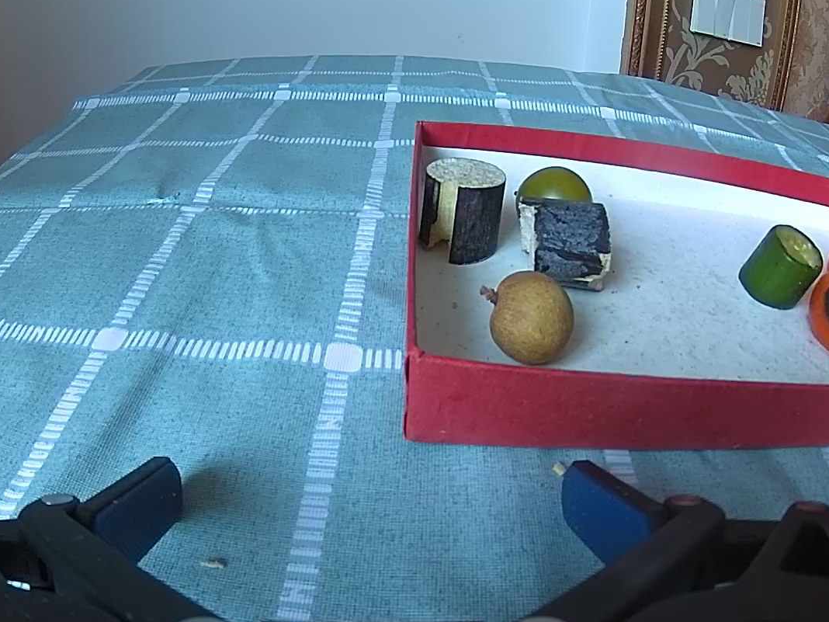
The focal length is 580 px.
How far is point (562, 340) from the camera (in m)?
0.175
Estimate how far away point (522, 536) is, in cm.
13.9
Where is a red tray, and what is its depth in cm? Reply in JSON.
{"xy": [671, 357], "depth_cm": 19.0}
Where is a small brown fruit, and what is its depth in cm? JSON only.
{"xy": [534, 315], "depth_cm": 17.2}
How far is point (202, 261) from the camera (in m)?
0.243
